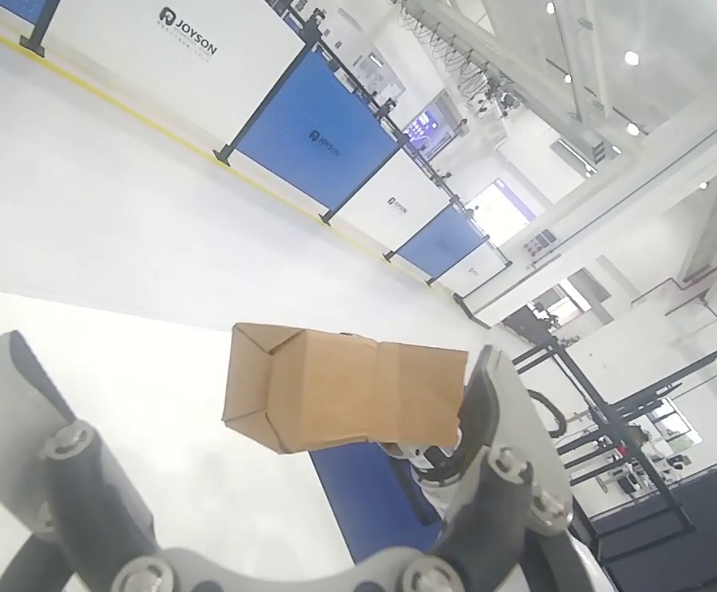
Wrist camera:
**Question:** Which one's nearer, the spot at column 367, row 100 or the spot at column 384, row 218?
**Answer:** spot at column 367, row 100

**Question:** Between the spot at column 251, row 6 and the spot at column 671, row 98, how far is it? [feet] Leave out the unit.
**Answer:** 20.8

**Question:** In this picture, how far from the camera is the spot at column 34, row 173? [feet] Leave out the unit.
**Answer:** 5.0

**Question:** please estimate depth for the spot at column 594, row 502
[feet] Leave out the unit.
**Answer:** 17.4

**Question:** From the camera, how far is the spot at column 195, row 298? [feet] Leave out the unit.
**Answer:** 6.0

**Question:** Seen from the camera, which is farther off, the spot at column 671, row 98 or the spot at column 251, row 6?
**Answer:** spot at column 671, row 98

